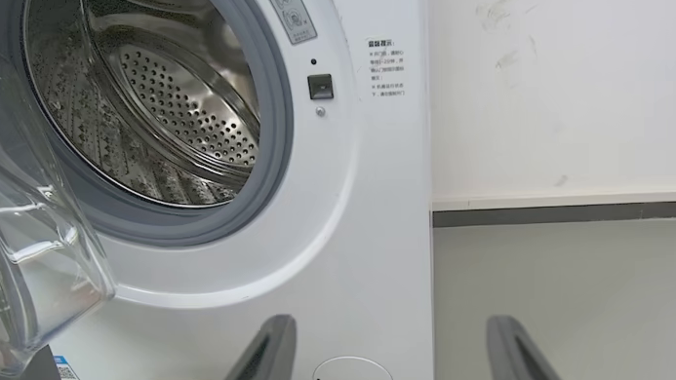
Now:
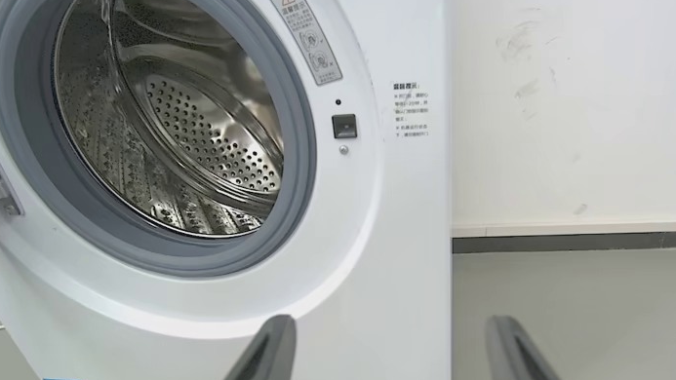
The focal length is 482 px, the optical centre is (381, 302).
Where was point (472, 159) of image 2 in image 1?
[453, 131]
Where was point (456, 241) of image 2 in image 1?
[437, 214]
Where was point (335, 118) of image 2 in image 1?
[310, 78]
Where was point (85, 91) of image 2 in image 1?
[57, 61]
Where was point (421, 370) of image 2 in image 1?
[403, 336]
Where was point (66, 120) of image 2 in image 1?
[38, 88]
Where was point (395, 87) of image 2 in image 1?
[370, 44]
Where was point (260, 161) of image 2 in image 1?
[239, 133]
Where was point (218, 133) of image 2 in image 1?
[195, 106]
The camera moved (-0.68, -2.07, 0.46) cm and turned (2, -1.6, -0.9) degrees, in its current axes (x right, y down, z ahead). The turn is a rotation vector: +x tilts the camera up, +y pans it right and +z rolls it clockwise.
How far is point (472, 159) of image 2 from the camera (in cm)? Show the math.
Same point in image 1: (453, 131)
Lens distortion: small
Corrected for the turn = (453, 131) rotated by (-2, 1.6, 0.9) degrees = (468, 150)
Shift in y = 150 − 159 = -9 px, too small to triangulate
Depth by eye ≈ 103.5 cm
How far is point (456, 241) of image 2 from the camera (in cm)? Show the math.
Same point in image 1: (437, 214)
Lens distortion: small
Corrected for the turn = (437, 214) rotated by (-2, 1.6, 0.9) degrees = (452, 232)
Shift in y = 232 − 241 = -9 px, too small to triangulate
Depth by eye ≈ 114.5 cm
